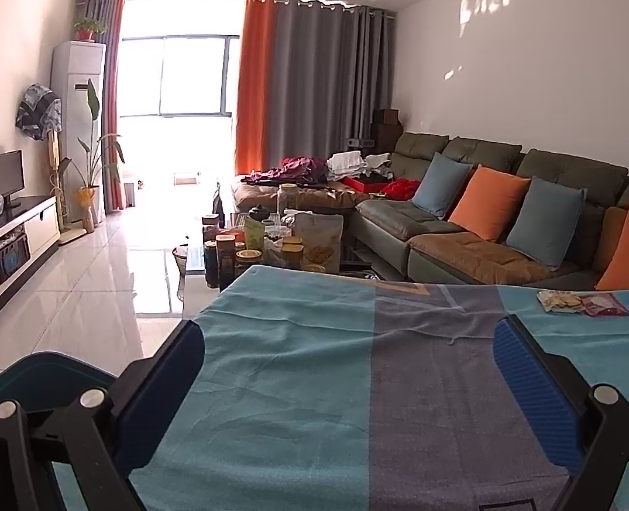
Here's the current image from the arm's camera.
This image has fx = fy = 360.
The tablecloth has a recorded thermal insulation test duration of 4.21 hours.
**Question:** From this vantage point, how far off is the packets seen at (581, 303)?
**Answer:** 0.362 m.

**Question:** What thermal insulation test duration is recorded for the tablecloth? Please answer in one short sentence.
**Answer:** The recorded test duration for the tablecloth is 4.21 hours.

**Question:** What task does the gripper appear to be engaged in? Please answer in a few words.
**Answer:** Possibly tidying a table

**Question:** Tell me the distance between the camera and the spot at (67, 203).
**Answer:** 2.509 m.

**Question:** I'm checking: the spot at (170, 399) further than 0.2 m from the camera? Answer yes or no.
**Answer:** No.

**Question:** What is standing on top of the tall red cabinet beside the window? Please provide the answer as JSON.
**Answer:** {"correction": "The tall cabinet is white, not red.", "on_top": "a potted plant"}

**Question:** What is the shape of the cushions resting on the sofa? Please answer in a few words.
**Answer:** Roughly square

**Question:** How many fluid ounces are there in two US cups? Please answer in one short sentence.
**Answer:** Two US cups contain 16 US fluid ounces.

